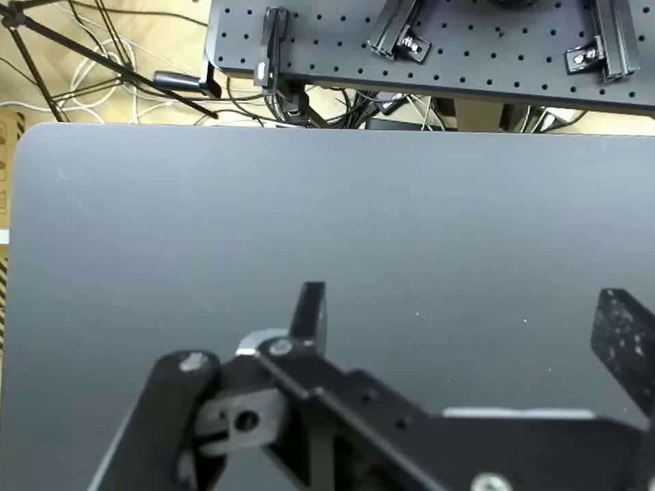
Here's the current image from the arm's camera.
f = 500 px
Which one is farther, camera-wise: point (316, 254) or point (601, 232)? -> Point (316, 254)
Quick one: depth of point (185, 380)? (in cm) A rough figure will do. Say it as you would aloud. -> Ten centimetres
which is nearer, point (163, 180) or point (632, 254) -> Point (632, 254)
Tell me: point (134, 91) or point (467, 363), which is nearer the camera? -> Point (467, 363)
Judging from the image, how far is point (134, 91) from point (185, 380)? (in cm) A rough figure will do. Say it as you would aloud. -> Two hundred ten centimetres
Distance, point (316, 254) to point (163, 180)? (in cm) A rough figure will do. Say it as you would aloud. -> Twenty-three centimetres
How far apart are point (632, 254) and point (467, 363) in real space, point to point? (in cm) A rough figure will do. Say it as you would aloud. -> Twenty-two centimetres
